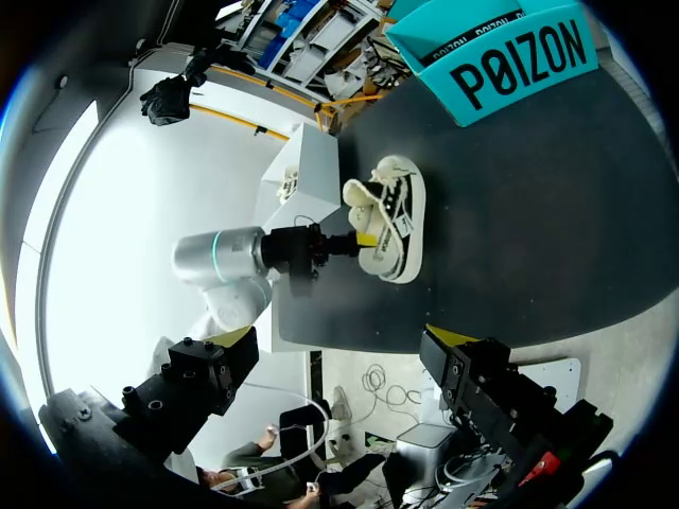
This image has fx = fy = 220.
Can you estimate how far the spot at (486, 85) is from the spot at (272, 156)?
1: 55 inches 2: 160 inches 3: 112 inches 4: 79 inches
4
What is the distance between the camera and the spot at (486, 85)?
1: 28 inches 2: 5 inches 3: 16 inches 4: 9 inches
4
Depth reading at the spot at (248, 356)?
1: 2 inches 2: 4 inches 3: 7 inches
2
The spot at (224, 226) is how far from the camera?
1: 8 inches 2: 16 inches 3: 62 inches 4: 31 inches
3
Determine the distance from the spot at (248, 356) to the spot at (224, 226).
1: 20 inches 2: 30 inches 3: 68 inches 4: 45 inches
3
